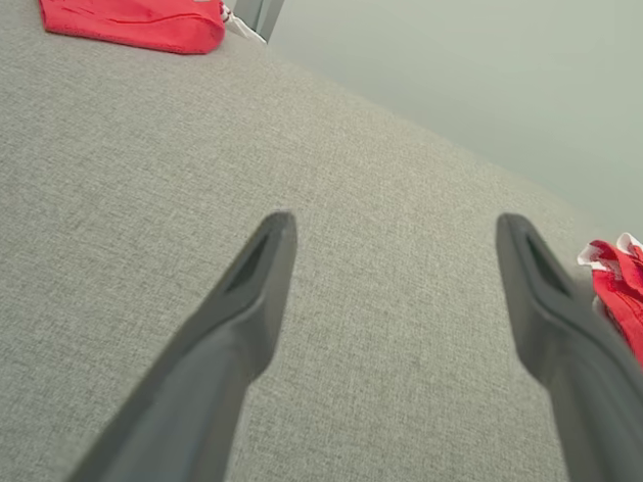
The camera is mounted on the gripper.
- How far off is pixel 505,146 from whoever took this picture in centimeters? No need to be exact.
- 80 cm
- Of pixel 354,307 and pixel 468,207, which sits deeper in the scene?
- Pixel 468,207
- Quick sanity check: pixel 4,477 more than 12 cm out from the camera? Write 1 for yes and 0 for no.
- 1
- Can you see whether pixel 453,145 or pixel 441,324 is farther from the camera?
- Pixel 453,145
